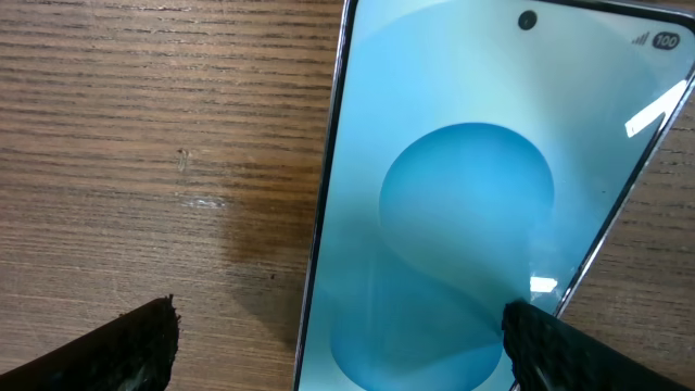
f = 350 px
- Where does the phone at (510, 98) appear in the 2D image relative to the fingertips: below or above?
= above
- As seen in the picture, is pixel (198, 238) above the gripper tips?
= yes
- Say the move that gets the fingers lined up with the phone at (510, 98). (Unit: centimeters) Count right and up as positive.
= (4, 6)
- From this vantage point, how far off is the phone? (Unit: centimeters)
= 7
